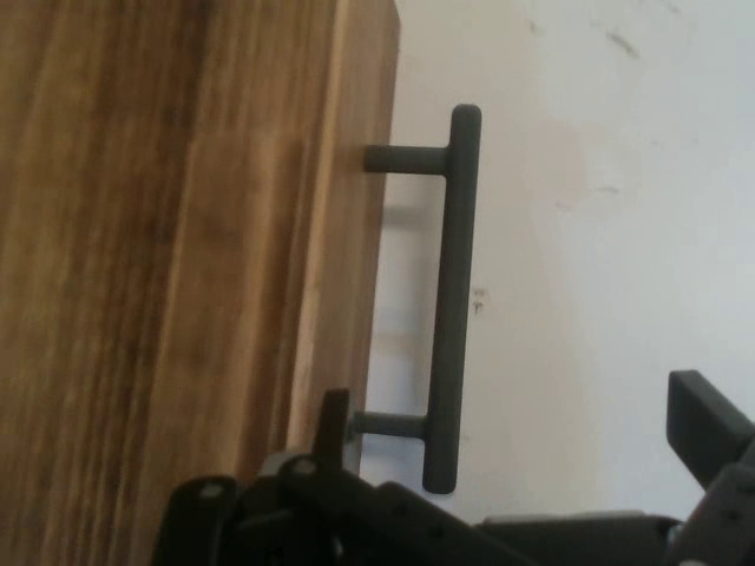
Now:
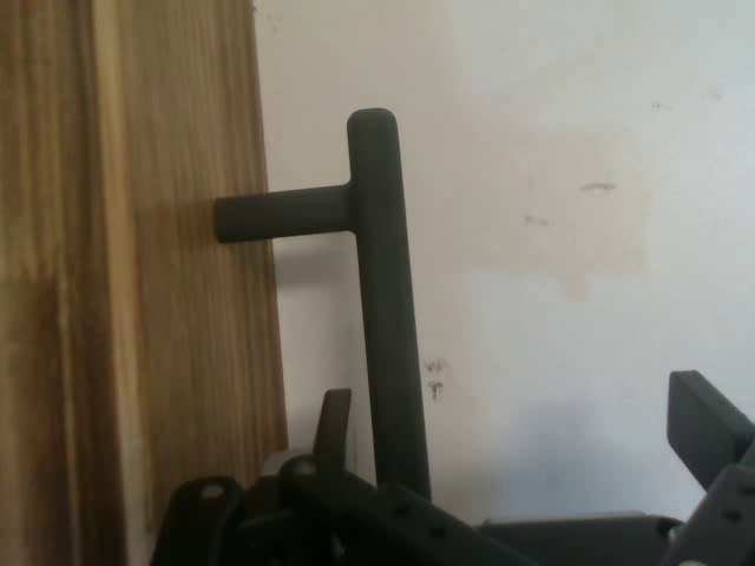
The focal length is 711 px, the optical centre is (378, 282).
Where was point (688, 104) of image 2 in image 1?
[676, 145]
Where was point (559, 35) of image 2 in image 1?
[597, 91]
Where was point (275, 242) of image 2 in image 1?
[387, 197]
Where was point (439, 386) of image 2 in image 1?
[480, 305]
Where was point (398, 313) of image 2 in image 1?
[464, 226]
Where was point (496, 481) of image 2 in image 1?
[509, 374]
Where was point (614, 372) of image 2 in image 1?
[600, 312]
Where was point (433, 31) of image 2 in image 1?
[514, 77]
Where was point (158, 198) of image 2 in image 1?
[346, 126]
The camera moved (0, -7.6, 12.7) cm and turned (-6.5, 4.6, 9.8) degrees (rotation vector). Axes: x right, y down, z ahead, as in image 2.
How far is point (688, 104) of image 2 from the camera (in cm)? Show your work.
In image 1: (676, 145)
Lens distortion: small
Without the rotation = (676, 145) rotated by (6.5, -4.6, -9.8) degrees = (585, 20)
Parallax in x = 585 − 688 = -103 px
Pixels from centre = 585 − 378 = 207 px
Depth = (focal length × move right − pixels from centre × move ahead) ÷ parallax = (711 × 0 − 207 × 12.7) ÷ (-103) = (0 − 2628.9) ÷ (-103) = -2628.9 ÷ (-103) = 25.5 cm
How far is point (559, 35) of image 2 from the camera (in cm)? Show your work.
In image 1: (597, 91)
Lens distortion: small
Without the rotation = (597, 91) rotated by (6.5, -4.6, -9.8) degrees = (501, -24)
Parallax in y = -24 − 35 = -59 px
Pixels from centre = -24 − 282 = -306 px
Depth = (focal length × move down − pixels from centre × move ahead) ÷ parallax = (711 × (-7.6) − (-306) × 12.7) ÷ (-59) = (-5403.6 − (-3886.2)) ÷ (-59) = -1517.4 ÷ (-59) = 25.7 cm
